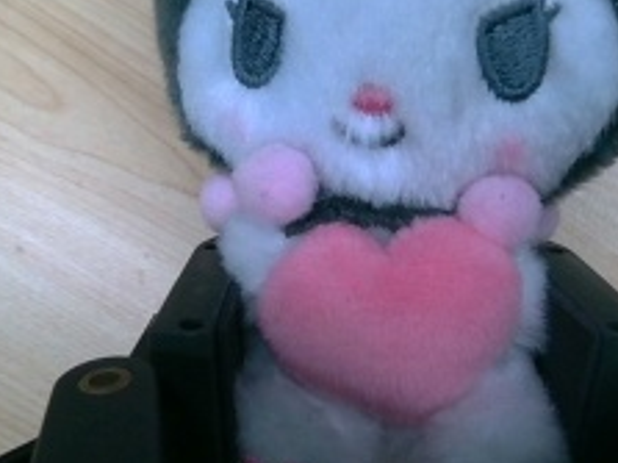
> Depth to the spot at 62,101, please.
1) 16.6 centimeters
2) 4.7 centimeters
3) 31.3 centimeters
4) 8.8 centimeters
1)
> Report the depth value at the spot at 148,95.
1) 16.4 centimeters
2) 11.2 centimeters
1)
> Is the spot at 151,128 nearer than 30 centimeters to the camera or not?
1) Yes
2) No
1)
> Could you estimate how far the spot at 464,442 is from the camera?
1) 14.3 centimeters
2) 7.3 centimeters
2)
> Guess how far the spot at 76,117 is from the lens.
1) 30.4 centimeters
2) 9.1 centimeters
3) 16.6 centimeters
3)
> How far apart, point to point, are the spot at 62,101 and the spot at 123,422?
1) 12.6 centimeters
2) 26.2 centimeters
1)
